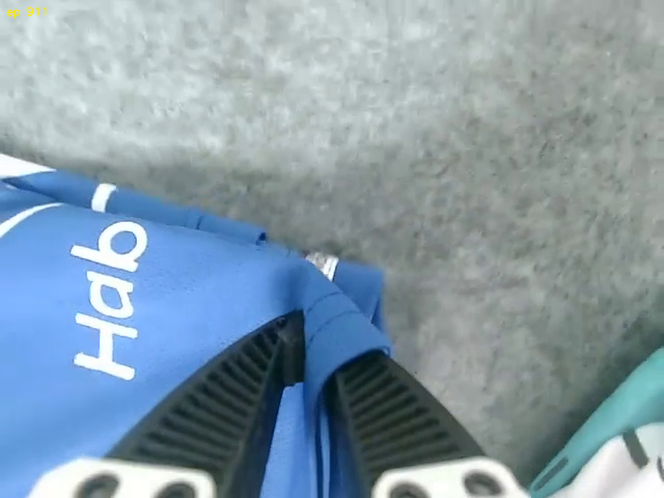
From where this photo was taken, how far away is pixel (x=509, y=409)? 18.5 cm.
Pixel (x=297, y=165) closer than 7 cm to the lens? No.
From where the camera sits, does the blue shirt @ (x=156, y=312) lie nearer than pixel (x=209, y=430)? No.
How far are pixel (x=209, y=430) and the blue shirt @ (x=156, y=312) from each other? 6.6 cm.
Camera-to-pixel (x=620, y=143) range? 16.2 cm.
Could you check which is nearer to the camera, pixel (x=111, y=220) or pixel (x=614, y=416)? Pixel (x=111, y=220).
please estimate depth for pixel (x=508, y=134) 16.1 cm.
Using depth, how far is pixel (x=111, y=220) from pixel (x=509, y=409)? 15.9 cm.
